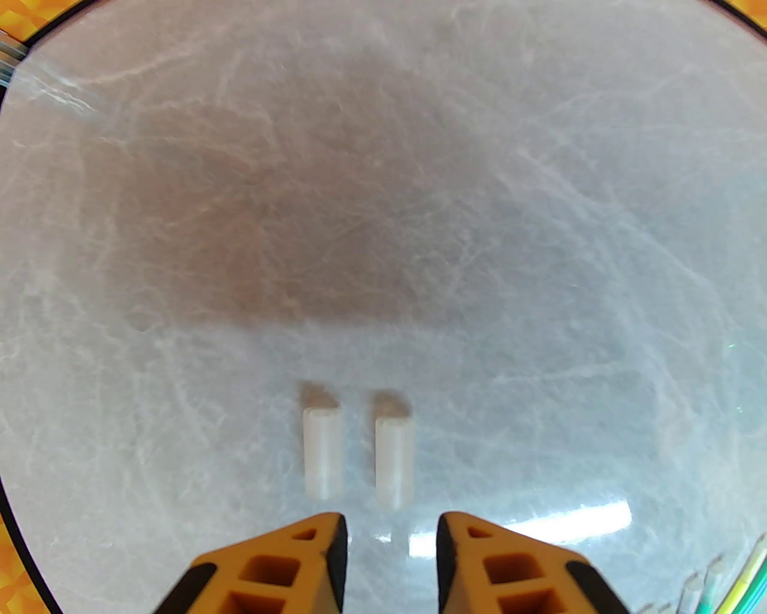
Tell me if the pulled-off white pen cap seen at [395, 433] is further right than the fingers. Yes
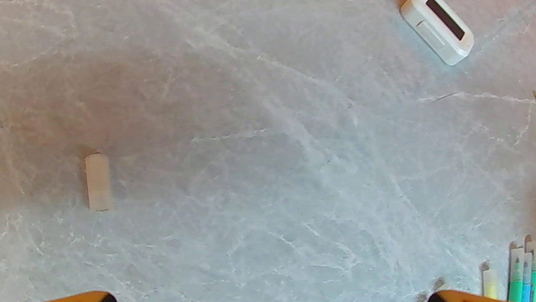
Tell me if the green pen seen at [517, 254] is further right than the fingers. Yes
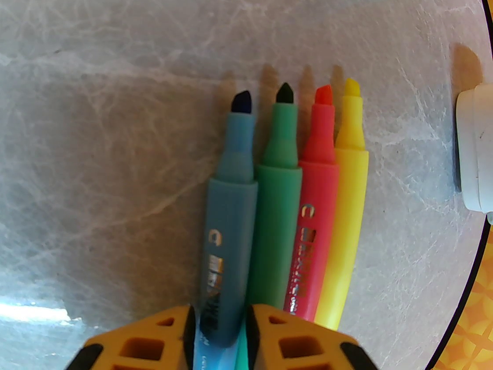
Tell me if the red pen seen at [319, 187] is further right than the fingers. Yes
